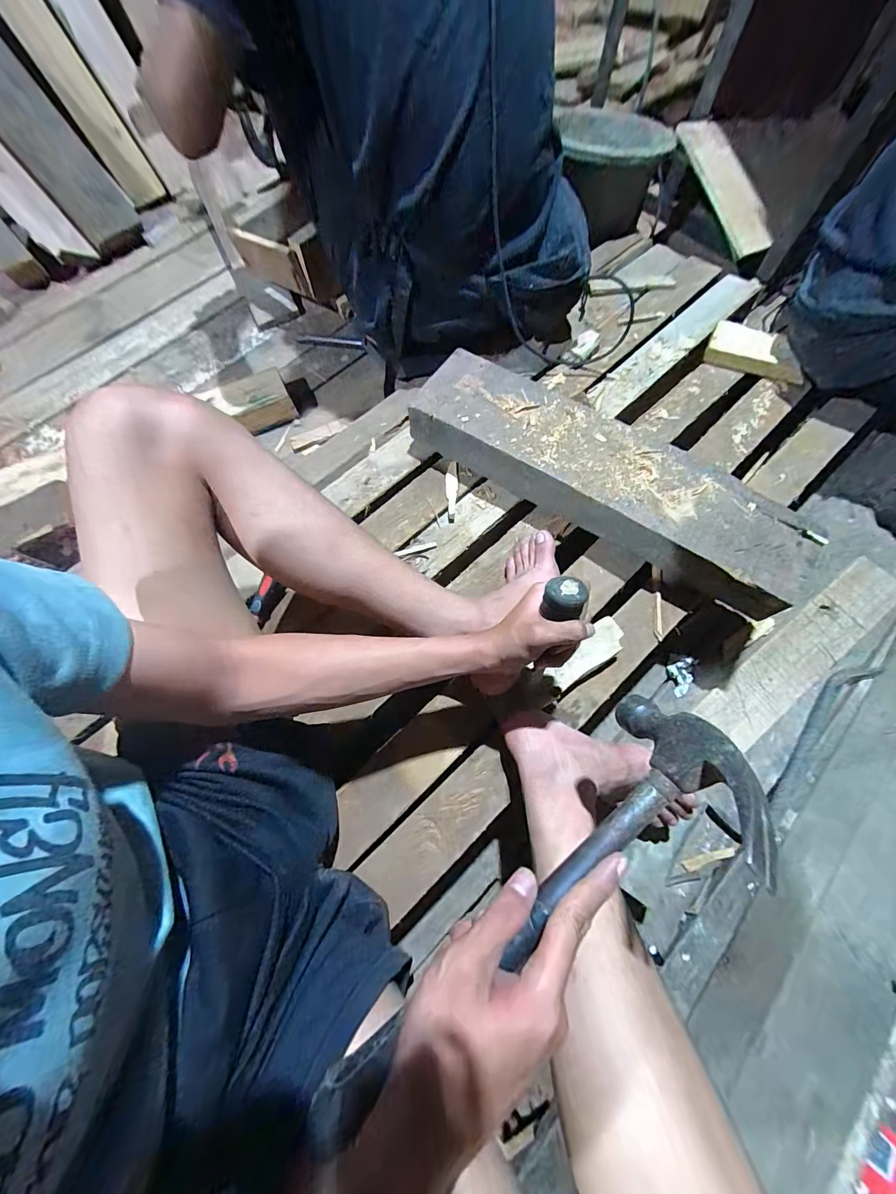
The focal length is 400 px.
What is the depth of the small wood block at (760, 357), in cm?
69.8
